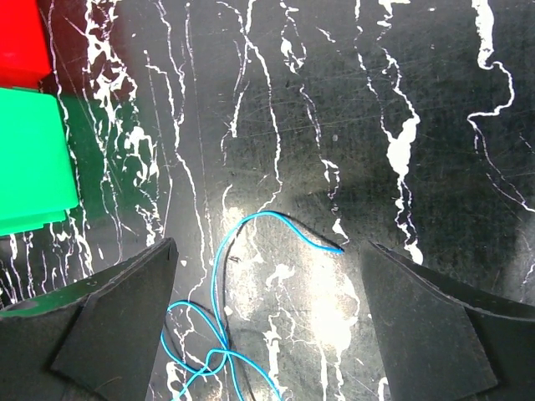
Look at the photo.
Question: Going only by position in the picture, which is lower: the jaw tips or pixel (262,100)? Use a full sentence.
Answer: In the picture, the jaw tips appear lower than pixel (262,100).

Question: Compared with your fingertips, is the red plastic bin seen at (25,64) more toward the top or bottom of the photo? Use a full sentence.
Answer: The red plastic bin seen at (25,64) is nearer the top of the photo than the fingertips.

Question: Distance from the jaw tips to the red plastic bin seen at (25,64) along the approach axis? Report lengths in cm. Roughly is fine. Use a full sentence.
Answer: Ignoring sideways offset, the red plastic bin is ahead of the fingertips along the gripper's axis by 18 centimetres.

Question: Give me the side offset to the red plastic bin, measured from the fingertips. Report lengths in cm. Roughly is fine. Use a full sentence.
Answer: For the fingers to line up with the red plastic bin, the hand should shift 20 centimetres left.

